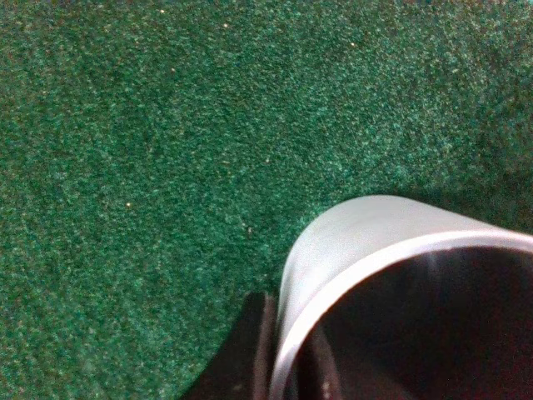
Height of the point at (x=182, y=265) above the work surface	0.0 cm
